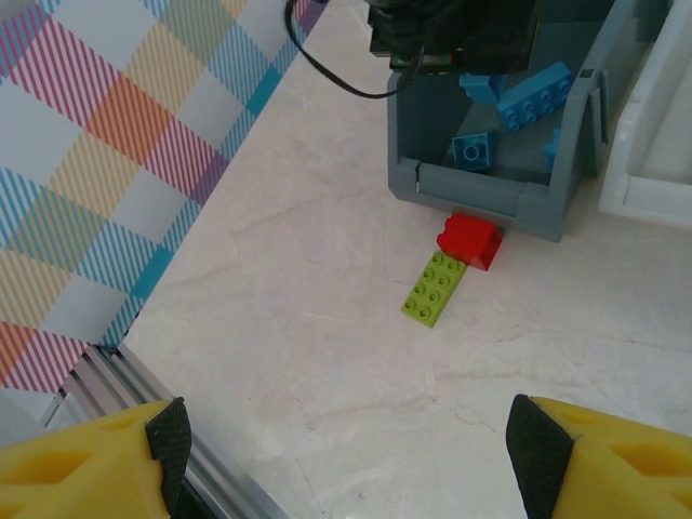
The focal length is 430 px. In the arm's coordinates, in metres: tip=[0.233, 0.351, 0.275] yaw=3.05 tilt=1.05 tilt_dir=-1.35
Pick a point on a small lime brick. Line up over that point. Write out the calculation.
Small lime brick: pixel (443, 273)
Spot straight below the gripper: (526, 470)
Offset right in the image ≈ -0.035 m
Offset up in the image ≈ 0.158 m
Image right, in the arm's axes = (cos(yaw), sin(yaw)) = (cos(3.05), sin(3.05)) = (-0.996, 0.091)
Image up, in the arm's axes = (-sin(yaw), cos(yaw)) = (-0.091, -0.996)
Move = offset right × image right + offset up × image up = -0.035 × (-0.996, 0.091) + 0.158 × (-0.091, -0.996) = (0.020, -0.161) m
Target = tip + move = (0.233, 0.351) + (0.020, -0.161) = (0.253, 0.190) m
Length of the move = √(0.020² + (-0.161)²) = 0.162 m
Lined up to begin with (within 0.02 m)? 0.162 ≥ 0.02, so no
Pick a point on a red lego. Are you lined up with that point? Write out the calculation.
Red lego: pixel (471, 240)
Spot straight below the gripper: (526, 470)
Offset right in the image ≈ -0.003 m
Offset up in the image ≈ 0.169 m
Image right, in the arm's axes = (cos(yaw), sin(yaw)) = (cos(3.05), sin(3.05)) = (-0.996, 0.091)
Image up, in the arm's axes = (-sin(yaw), cos(yaw)) = (-0.091, -0.996)
Move = offset right × image right + offset up × image up = -0.003 × (-0.996, 0.091) + 0.169 × (-0.091, -0.996) = (-0.012, -0.169) m
Target = tip + move = (0.233, 0.351) + (-0.012, -0.169) = (0.221, 0.182) m
Length of the move = √((-0.012)² + (-0.169)²) = 0.169 m
Lined up (within 0.02 m)? 0.169 ≥ 0.02, so no
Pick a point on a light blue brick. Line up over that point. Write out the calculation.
Light blue brick: pixel (539, 94)
Spot straight below the gripper: (526, 470)
Offset right in the image ≈ 0.078 m
Offset up in the image ≈ 0.291 m
Image right, in the arm's axes = (cos(yaw), sin(yaw)) = (cos(3.05), sin(3.05)) = (-0.996, 0.091)
Image up, in the arm's axes = (-sin(yaw), cos(yaw)) = (-0.091, -0.996)
Move = offset right × image right + offset up × image up = 0.078 × (-0.996, 0.091) + 0.291 × (-0.091, -0.996) = (-0.104, -0.283) m
Target = tip + move = (0.233, 0.351) + (-0.104, -0.283) = (0.129, 0.068) m
Length of the move = √((-0.104)² + (-0.283)²) = 0.302 m
Lined up to begin with (within 0.02 m)? 0.302 ≥ 0.02, so no
